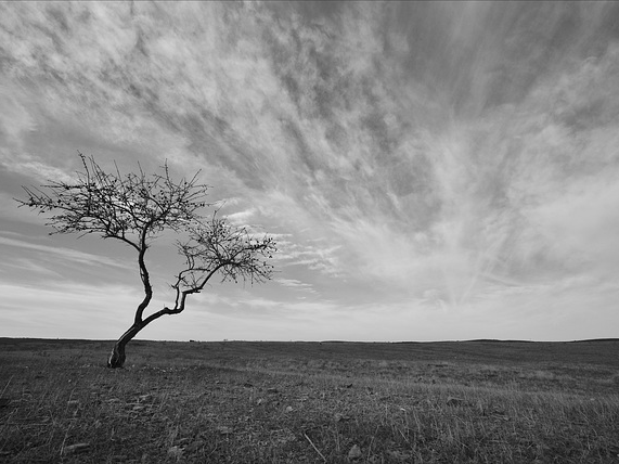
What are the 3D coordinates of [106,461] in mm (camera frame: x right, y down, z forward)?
(-2987, 3394, 5397)

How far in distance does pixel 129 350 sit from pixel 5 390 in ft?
97.5

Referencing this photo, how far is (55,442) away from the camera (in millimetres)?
5944

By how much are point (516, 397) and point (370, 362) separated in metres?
24.2

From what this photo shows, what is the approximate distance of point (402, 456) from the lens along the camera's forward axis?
6.07 meters

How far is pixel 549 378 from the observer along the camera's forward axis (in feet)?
90.3

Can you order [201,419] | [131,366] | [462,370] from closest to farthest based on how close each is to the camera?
[201,419] → [131,366] → [462,370]

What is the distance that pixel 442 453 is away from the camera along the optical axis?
6275mm

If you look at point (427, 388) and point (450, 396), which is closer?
point (450, 396)

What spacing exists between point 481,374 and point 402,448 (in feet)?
84.9

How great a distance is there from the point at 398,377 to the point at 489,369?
566 inches

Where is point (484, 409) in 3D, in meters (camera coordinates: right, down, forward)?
(4.67, 4.76, 9.65)

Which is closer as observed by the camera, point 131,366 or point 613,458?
point 613,458

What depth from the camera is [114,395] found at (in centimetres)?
963

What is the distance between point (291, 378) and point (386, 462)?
10512mm

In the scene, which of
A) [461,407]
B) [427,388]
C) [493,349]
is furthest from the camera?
[493,349]

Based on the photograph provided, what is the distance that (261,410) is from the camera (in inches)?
342

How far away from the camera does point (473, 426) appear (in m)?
7.61

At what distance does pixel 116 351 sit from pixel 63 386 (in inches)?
280

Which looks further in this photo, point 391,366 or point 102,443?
point 391,366

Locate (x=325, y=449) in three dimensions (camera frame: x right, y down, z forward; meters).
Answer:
(0.28, 3.77, 6.27)

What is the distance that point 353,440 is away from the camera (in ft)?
22.2

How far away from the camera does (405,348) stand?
210ft
